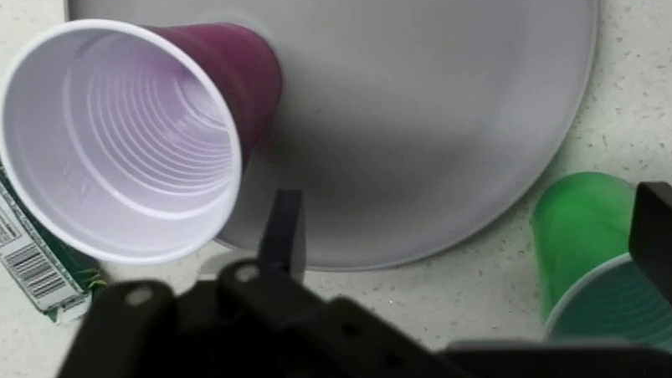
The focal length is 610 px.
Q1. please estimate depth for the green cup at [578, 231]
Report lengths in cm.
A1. About 26.5 centimeters.

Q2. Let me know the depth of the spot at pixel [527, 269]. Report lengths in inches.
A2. Depth: 13.8 inches.

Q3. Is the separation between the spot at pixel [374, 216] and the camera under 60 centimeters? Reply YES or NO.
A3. YES.

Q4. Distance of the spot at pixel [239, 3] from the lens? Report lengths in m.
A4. 0.310 meters.

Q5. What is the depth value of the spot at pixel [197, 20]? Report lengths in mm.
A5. 316 millimeters.

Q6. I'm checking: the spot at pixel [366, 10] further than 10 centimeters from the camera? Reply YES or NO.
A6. YES.

